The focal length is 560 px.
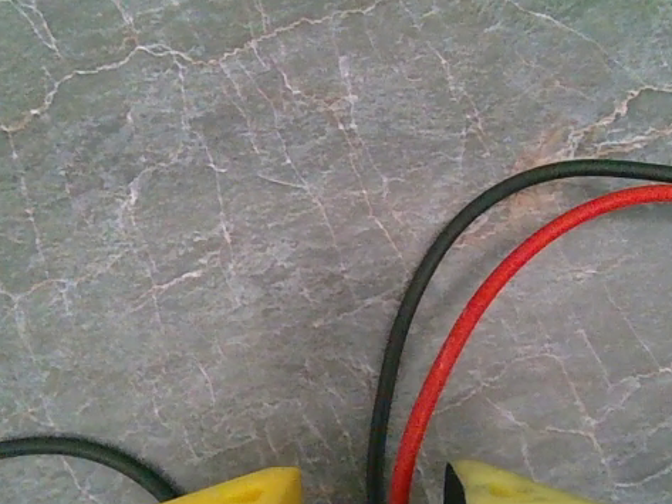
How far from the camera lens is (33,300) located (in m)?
0.110

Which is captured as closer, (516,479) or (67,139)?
(516,479)

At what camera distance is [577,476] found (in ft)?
0.353

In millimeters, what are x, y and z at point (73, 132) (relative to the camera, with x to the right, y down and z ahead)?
(-52, -23, 113)

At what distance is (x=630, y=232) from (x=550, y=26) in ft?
0.151

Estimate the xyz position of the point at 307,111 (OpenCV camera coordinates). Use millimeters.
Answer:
(-6, -28, 114)

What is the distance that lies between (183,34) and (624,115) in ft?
0.301

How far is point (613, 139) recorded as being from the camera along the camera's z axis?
0.375 ft

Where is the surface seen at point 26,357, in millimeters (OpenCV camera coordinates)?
(-60, 20, 109)

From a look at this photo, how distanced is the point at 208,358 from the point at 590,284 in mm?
78

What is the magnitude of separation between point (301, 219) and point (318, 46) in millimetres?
36

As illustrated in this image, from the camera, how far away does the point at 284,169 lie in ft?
0.371

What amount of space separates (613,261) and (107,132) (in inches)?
4.14

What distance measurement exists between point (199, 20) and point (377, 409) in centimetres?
8.5

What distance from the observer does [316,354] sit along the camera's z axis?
0.110 meters

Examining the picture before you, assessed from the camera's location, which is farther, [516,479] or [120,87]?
[120,87]

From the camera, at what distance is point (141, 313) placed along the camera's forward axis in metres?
0.110

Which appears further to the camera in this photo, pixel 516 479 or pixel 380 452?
pixel 380 452

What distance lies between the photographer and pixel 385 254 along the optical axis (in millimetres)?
112

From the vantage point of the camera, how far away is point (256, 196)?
0.113m

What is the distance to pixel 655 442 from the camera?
10.8cm
